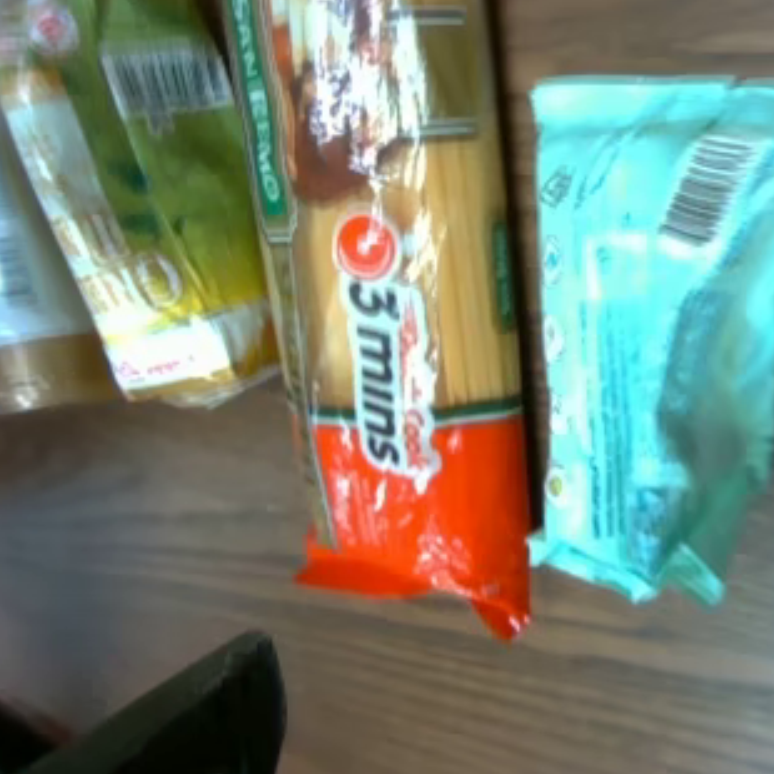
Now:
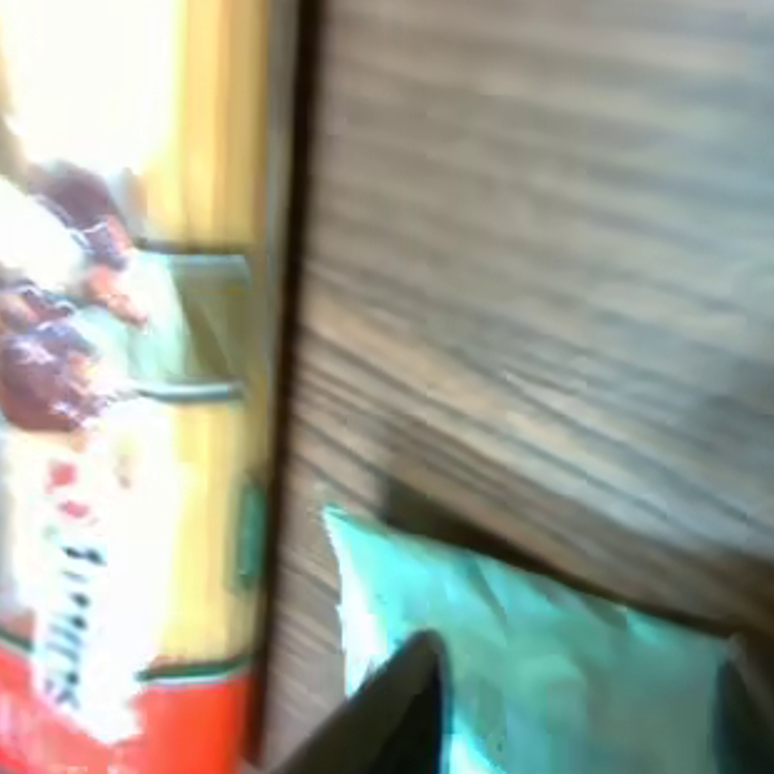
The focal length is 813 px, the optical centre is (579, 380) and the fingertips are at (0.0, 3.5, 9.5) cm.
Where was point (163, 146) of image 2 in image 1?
out of view
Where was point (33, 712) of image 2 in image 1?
[363, 477]
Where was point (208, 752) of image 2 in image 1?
[497, 487]
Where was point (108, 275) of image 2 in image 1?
[372, 46]
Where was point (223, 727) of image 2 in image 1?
[507, 464]
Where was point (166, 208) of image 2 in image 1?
out of view
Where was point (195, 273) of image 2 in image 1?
[429, 25]
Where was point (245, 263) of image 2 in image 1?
[460, 18]
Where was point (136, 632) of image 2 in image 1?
[429, 369]
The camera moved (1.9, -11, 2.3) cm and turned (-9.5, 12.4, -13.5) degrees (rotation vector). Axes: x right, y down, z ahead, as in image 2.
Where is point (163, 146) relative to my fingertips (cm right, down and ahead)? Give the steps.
Match in image 1: out of view, so can't triangulate
Depth by eye ≈ 13.9 cm
Right of the camera = (x - centre x) × depth / focal length = (163 - 579) × 13.9 / 813 = -7.1 cm
Down from the camera = (y - centre y) × depth / focal length = (146 - 380) × 13.9 / 813 = -4.0 cm
From the fingertips = (right, down, depth) - fingertips = (-7.1, -4.0, 13.9) - (0.0, 3.5, 9.5) = (-7.1, -7.5, 4.4) cm
Is that point where the fingertips would close? no
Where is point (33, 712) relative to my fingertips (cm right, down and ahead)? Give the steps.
Match in image 1: (363, 477)
Lens distortion: small
Corrected for the turn = (363, 477) rotated by (9.5, -12.4, 13.5) degrees = (159, 265)
Shift in y = 265 - 712 = -447 px
Pixels from centre = 265 - 380 = -115 px
Depth = (focal length × move down - pixels from centre × move ahead) / shift = (813 × (-11) - (-115) × 2.3) / (-447) = (-8943 - (-264.5)) / (-447) = -8678.5 / (-447) = 19.4 cm
Right of the camera ≈ -13.2 cm
Down from the camera ≈ 8.0 cm
From the fingertips = (right, down, depth) - fingertips = (-13.2, 8.0, 19.4) - (0.0, 3.5, 9.5) = (-13.2, 4.5, 9.9) cm
Is that point where the fingertips would close? no
